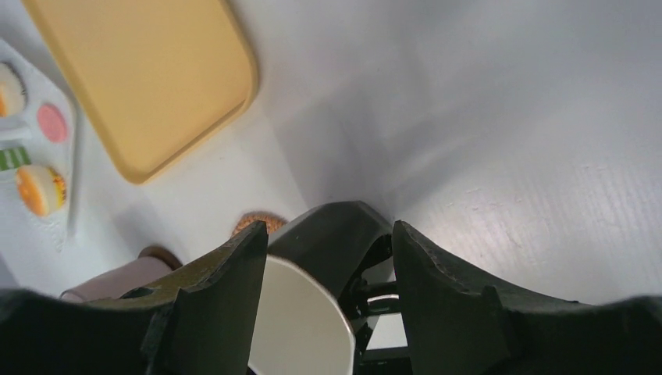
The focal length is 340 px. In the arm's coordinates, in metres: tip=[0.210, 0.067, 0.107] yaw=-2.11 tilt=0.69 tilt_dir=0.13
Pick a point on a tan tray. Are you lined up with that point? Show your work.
Tan tray: pixel (154, 58)
Going straight down, the gripper lands at: (395, 167)
Error right in the image ≈ -0.223 m
Error up in the image ≈ 0.069 m
Image right, in the arm's axes = (cos(yaw), sin(yaw)) = (cos(-2.11), sin(-2.11)) = (-0.513, -0.858)
Image up, in the arm's axes = (-sin(yaw), cos(yaw)) = (0.858, -0.513)
Move = error right × image right + error up × image up = -0.223 × (-0.513, -0.858) + 0.069 × (0.858, -0.513) = (0.174, 0.156) m
New position = tip + move = (0.210, 0.067) + (0.174, 0.156) = (0.384, 0.223) m
Length of the move = √(0.174² + 0.156²) = 0.234 m
Lined up (within 0.02 m)? 0.234 ≥ 0.02, so no
